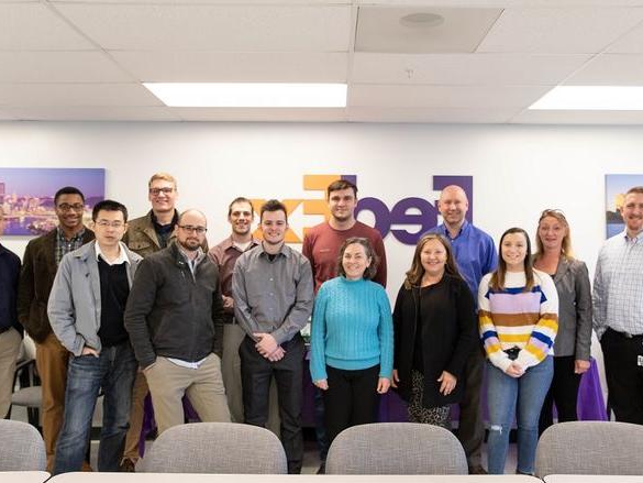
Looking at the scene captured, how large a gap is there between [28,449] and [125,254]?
1549mm

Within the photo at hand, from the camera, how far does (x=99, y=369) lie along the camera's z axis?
332cm

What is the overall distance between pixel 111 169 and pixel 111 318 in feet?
6.74

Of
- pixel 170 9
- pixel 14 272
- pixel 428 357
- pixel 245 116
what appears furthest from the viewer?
pixel 245 116

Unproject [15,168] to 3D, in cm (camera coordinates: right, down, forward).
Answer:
(-259, -62, 494)

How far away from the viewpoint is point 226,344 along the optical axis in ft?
12.0

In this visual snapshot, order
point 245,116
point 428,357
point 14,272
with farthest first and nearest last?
point 245,116 > point 14,272 > point 428,357

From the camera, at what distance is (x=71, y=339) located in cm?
323

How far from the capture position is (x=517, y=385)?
3.24 metres

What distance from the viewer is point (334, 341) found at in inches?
127

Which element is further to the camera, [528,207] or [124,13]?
[528,207]

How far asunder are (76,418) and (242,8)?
240 cm

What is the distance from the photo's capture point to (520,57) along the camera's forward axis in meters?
3.14

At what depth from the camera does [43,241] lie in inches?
148

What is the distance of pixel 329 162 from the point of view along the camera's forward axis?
495 cm

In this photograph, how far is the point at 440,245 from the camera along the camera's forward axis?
127 inches

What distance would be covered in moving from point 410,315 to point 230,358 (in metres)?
1.19

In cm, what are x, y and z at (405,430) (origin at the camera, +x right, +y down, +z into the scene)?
(30, 68, 205)

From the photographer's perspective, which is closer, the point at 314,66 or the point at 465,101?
the point at 314,66

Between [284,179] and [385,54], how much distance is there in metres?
2.04

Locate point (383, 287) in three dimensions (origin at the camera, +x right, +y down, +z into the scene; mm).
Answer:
(363, 272, 3371)

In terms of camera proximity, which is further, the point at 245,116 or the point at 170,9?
the point at 245,116

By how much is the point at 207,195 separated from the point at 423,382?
2660mm
